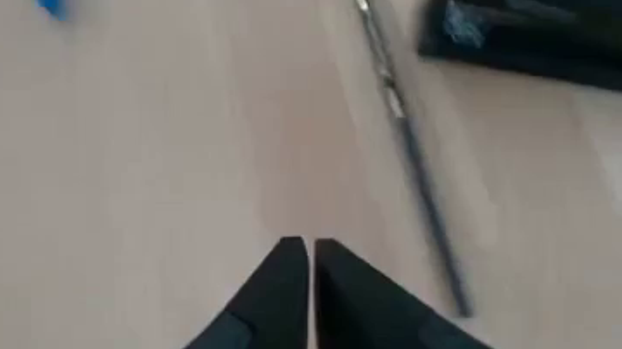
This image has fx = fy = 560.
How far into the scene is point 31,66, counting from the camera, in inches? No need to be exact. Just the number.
10
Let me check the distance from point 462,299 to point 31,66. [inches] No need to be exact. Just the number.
9
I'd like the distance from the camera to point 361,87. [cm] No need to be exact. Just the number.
26
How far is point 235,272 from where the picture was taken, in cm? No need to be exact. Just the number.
23
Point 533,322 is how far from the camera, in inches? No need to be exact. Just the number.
9
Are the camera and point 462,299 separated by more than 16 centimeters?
Yep
